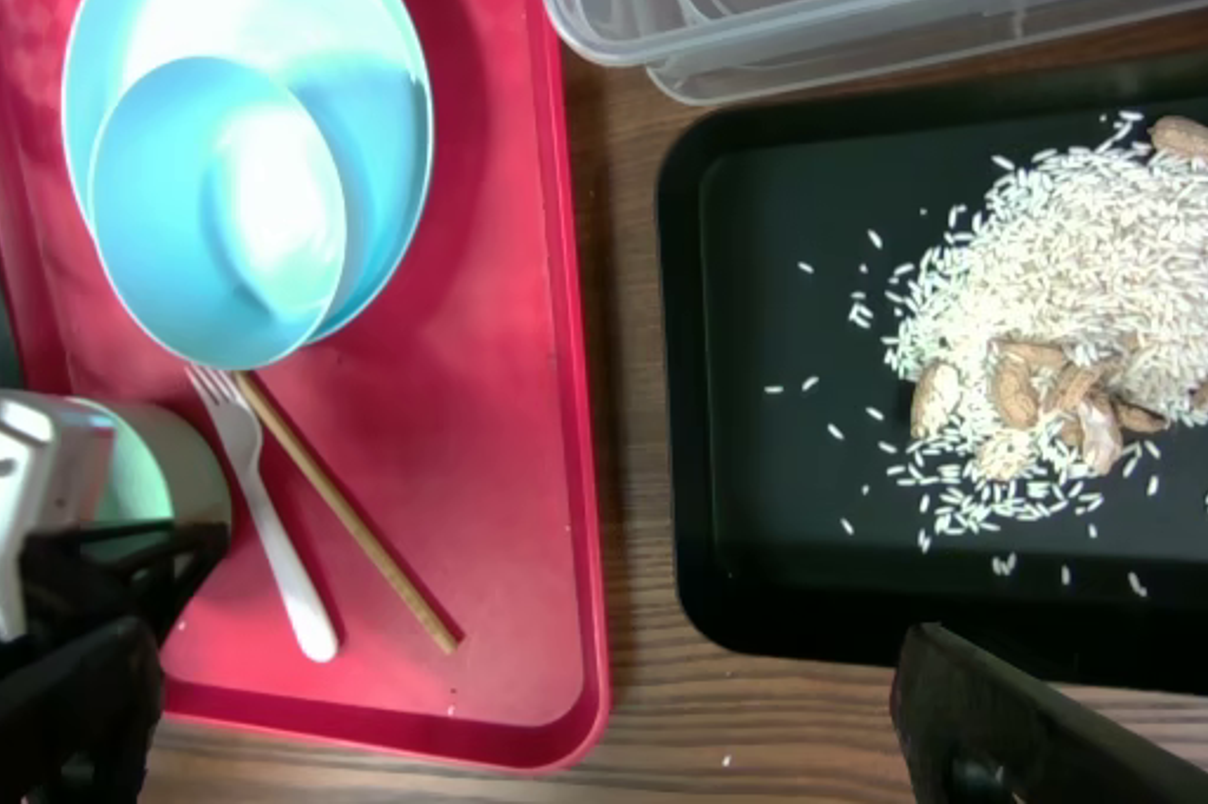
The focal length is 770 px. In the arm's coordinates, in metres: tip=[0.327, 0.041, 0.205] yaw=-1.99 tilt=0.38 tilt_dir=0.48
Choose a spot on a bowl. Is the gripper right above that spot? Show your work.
Bowl: at (215, 194)
Going straight down, the gripper lands at: (691, 369)
Error right in the picture ≈ -0.212 m
Error up in the picture ≈ 0.066 m
Picture right, in the arm's axes = (cos(yaw), sin(yaw)) = (cos(-1.99), sin(-1.99)) = (-0.407, -0.913)
Picture up, in the arm's axes = (-sin(yaw), cos(yaw)) = (0.913, -0.407)
Move = error right * picture right + error up * picture up = -0.212 * (-0.407, -0.913) + 0.066 * (0.913, -0.407) = (0.147, 0.167) m
Target = tip + move = (0.327, 0.041) + (0.147, 0.167) = (0.474, 0.208) m
Length of the move = sqrt(0.147^2 + 0.167^2) = 0.222 m
Lined up (within 0.02 m)? 0.222 >= 0.02, so no
